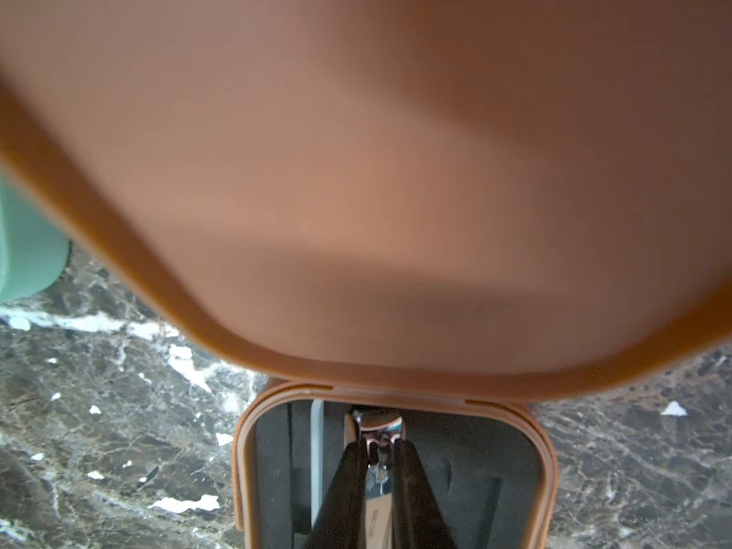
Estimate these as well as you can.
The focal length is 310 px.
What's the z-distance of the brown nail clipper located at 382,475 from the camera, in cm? 10.7 cm.
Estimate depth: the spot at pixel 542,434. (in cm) 10.5 cm.
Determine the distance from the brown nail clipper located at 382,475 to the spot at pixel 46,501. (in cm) 16.6 cm.
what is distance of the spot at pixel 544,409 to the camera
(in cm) 11.2 cm.
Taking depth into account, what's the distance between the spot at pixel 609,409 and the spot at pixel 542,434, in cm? 2.9 cm.
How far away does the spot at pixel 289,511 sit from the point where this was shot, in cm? 12.2 cm.
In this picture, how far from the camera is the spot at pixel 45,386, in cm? 13.1 cm.
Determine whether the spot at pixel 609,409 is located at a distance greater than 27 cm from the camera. No.
